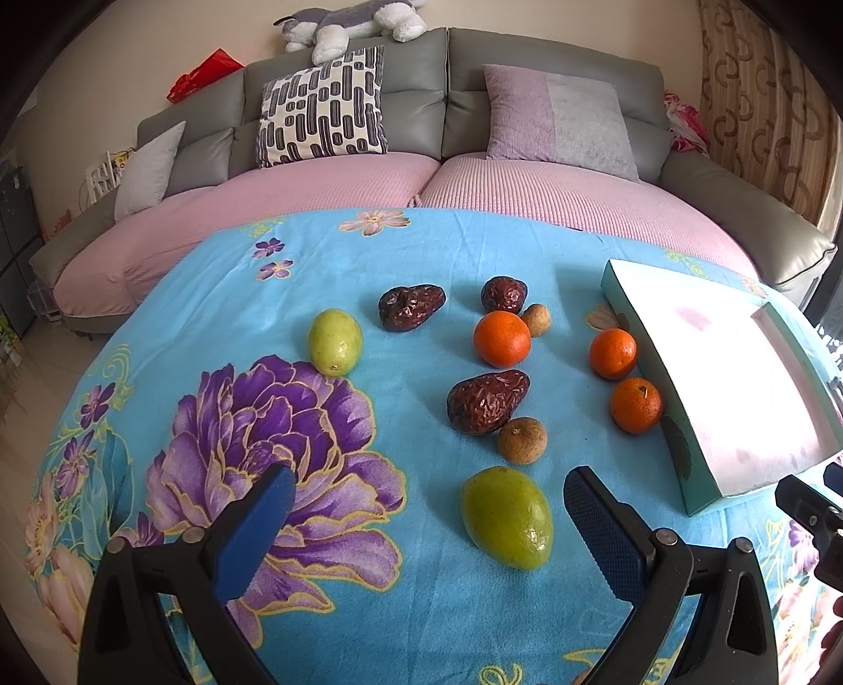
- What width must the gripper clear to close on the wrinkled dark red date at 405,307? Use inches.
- Approximately 1.2 inches.
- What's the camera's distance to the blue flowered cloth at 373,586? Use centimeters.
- Approximately 12.2 centimeters.
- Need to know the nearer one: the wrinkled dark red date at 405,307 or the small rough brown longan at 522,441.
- The small rough brown longan.
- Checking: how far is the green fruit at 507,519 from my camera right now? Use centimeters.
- Approximately 11.9 centimeters.
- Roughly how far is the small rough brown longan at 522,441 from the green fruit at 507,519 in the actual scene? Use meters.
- Approximately 0.045 meters.
